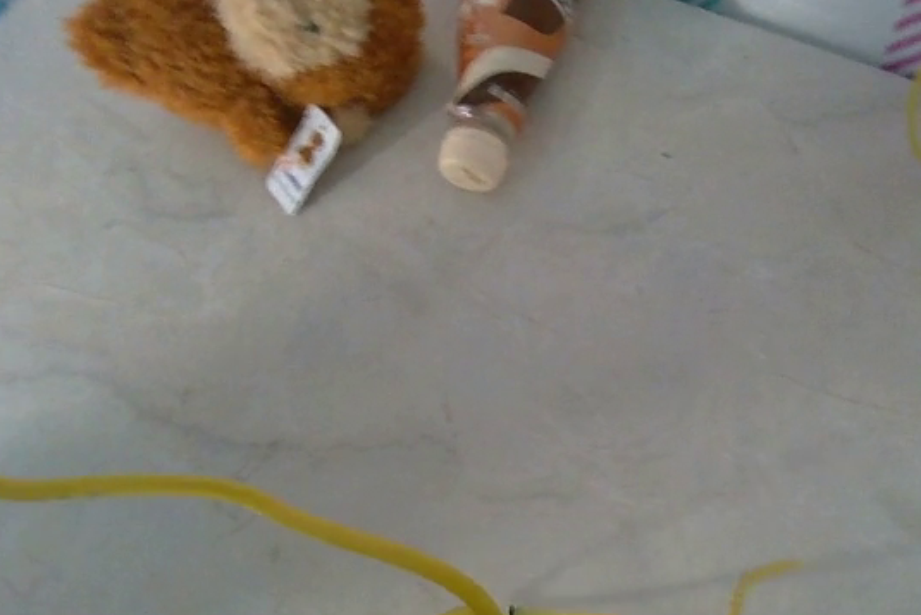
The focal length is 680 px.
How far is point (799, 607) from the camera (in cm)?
24.9
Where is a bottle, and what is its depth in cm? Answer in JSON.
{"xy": [513, 21], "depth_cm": 32.2}
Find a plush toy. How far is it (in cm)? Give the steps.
Pixel: (234, 55)
Edges: (97, 72), (415, 72)
Apparent span = 415 - 97 = 318 px
Real span ≈ 17.4 cm
Distance = focal length · real span / apparent span = 680 · 17.4 / 318 = 37.2 cm
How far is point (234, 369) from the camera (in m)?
0.348
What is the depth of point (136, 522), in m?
0.330
